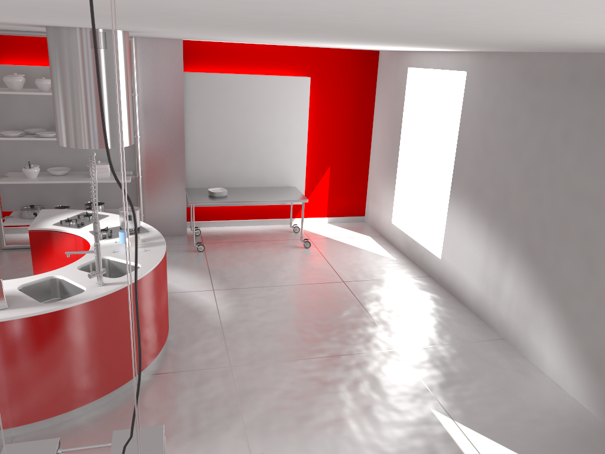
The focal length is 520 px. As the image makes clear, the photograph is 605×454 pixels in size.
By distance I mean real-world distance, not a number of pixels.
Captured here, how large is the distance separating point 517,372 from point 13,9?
14.3 ft

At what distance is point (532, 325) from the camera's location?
15.1 ft

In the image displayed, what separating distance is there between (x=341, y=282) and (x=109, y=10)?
14.8 ft

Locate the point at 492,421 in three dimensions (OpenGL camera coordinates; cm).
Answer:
(139, -142, -384)

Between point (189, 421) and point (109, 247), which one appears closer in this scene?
point (189, 421)

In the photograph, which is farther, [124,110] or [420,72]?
[420,72]

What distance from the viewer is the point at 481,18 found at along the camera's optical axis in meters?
1.51

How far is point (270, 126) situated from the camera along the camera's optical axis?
7.23 metres

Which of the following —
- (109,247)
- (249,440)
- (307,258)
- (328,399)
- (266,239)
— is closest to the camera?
(249,440)

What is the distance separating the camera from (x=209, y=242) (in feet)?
23.4

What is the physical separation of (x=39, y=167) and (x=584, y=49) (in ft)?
20.1

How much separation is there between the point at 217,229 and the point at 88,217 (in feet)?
9.09

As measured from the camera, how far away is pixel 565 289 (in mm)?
4211

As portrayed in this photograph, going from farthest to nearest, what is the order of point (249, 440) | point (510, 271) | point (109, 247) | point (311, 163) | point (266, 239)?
point (311, 163) → point (266, 239) → point (510, 271) → point (109, 247) → point (249, 440)

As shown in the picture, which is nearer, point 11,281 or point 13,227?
point 11,281

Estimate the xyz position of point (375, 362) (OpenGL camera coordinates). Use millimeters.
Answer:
(629, -1163, -4513)

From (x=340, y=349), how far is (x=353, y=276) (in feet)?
5.51

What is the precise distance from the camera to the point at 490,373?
443cm

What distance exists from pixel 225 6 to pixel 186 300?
4284 millimetres

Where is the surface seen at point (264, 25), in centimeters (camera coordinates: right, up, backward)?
(-18, 93, -242)

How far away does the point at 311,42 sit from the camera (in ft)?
16.2

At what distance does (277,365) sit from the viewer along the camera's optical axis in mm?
4391

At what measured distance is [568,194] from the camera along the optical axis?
4147mm
